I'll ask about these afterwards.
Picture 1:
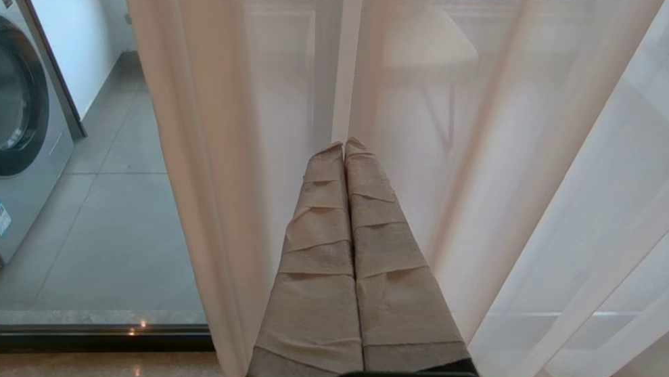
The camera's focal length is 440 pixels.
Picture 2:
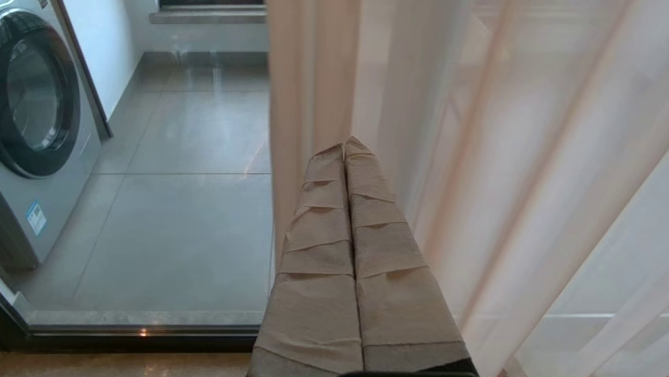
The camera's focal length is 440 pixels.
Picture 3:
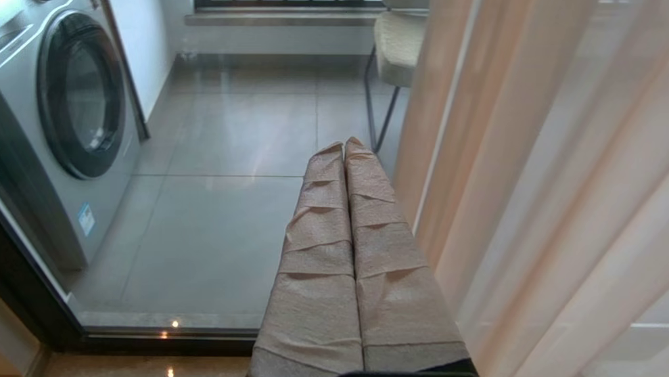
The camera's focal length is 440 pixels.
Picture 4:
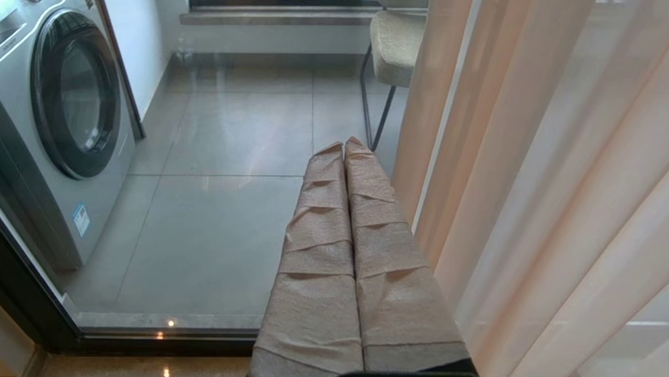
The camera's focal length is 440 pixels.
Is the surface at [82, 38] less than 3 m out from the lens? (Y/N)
Y
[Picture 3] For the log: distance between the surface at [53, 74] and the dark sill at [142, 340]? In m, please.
Estimated: 0.68 m.
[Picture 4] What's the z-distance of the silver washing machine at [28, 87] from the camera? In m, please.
About 0.93 m.
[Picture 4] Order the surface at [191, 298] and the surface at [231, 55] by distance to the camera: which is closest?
The surface at [191, 298] is closer to the camera.
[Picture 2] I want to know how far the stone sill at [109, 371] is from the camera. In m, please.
1.07 m or so.
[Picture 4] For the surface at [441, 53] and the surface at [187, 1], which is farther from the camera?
It would be the surface at [187, 1].
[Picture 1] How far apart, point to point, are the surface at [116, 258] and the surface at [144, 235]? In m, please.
That's roughly 0.10 m.
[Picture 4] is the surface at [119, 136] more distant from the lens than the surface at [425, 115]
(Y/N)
Y
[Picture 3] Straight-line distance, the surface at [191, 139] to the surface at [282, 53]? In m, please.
Estimated: 0.60 m.
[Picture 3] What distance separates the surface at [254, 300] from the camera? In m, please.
1.25 m or so.
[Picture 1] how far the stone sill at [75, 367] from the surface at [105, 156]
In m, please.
Best guess: 0.78 m.
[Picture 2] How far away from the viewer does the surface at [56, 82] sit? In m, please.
Estimated at 1.23 m.
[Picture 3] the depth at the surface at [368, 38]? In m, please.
1.91 m, roughly.
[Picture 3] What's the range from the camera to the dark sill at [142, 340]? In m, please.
It's about 1.08 m away.
